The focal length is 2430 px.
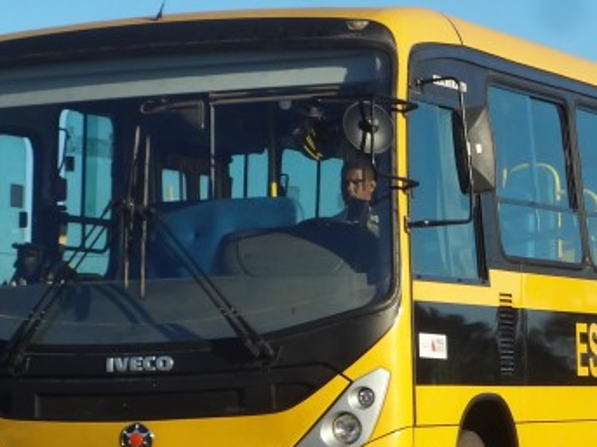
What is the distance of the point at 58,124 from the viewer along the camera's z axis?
13.7 meters

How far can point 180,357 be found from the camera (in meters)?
12.9

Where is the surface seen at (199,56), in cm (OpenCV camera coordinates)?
(-55, -92, 1349)

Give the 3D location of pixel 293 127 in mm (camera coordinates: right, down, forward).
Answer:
(-28, -521, 13235)

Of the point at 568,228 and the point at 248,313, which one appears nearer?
the point at 248,313

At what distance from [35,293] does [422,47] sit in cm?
254

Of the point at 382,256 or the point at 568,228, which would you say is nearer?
the point at 382,256

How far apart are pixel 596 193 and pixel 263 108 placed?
3620 mm

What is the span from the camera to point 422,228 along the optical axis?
1324 cm

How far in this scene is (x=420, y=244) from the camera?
43.3 ft

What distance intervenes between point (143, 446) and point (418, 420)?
147 cm

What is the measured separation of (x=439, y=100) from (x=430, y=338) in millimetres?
1415

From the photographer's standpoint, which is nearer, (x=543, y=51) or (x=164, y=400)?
(x=164, y=400)

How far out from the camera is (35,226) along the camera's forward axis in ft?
44.6

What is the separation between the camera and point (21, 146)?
1382 centimetres

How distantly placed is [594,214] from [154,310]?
161 inches

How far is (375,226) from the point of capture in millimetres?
12951

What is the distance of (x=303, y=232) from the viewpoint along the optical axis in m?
13.0

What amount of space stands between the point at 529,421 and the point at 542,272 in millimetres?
1002

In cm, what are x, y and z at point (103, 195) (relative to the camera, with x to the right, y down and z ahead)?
(-108, -15, 1345)

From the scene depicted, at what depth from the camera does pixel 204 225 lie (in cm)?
1314
